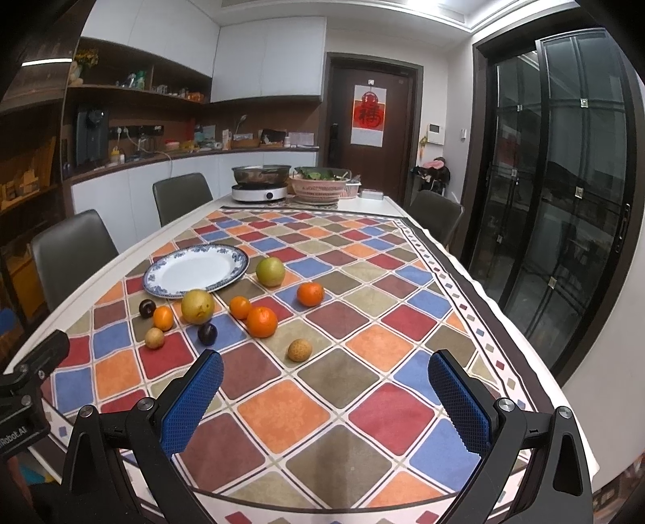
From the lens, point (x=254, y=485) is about fourteen centimetres away.
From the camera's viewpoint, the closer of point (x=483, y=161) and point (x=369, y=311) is point (x=369, y=311).
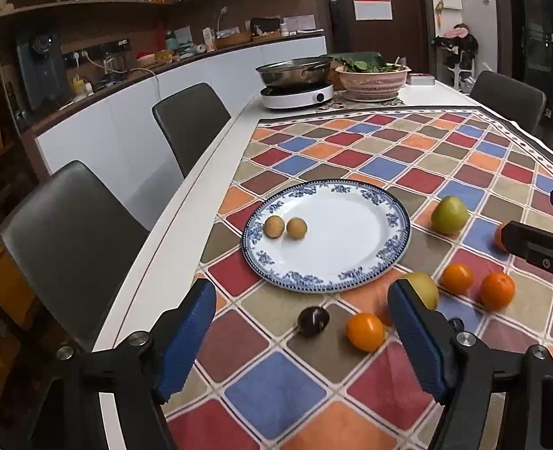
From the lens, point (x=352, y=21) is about one hundred eighty-five centimetres away.
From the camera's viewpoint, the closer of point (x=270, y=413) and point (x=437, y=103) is point (x=270, y=413).
